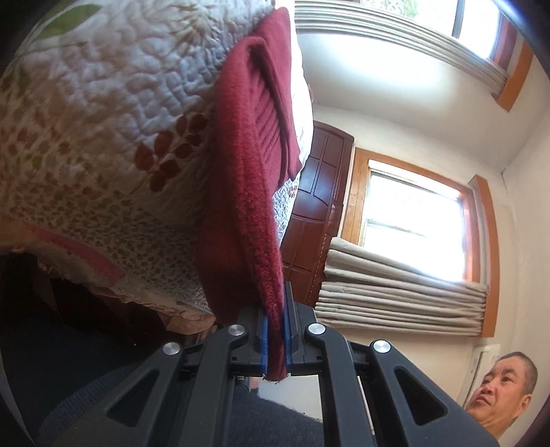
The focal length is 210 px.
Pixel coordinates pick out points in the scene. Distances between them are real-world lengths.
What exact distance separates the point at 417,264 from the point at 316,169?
113.5 centimetres

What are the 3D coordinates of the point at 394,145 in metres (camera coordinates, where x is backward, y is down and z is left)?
(-1.737, -0.883, -1.187)

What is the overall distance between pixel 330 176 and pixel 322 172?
69mm

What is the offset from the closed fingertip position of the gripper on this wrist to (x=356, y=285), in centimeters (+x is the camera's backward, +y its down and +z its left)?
(-110.2, 28.4, -51.3)

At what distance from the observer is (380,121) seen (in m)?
1.878

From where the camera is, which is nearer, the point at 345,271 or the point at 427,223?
the point at 345,271

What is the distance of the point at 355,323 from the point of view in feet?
3.712

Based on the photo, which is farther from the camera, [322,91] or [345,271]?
[322,91]

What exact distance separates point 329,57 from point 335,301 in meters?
2.024

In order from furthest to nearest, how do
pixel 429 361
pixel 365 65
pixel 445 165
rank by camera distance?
pixel 445 165 > pixel 365 65 > pixel 429 361

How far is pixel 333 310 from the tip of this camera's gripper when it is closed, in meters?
1.184

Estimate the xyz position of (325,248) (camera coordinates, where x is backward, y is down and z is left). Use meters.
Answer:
(-1.377, 0.093, -0.330)

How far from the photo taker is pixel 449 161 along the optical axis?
1628 mm

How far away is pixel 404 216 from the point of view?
1.592m

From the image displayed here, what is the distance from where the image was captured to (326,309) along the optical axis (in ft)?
3.903

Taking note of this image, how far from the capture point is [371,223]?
159.5 centimetres

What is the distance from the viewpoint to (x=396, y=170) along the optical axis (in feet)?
5.416

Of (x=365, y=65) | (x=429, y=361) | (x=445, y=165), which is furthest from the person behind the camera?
(x=445, y=165)

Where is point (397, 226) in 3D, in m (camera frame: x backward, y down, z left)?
(-1.564, -0.067, -1.030)

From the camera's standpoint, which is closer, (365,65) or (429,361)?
(429,361)

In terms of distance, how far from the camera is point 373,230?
62.39 inches

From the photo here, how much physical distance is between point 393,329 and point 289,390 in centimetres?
76.7

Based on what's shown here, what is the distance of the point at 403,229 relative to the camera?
1.539 metres

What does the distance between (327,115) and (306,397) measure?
248.9cm

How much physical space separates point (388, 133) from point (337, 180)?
979mm

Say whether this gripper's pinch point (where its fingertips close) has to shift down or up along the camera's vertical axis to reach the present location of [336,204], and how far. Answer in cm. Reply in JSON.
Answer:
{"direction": "up", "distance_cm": 25.1}
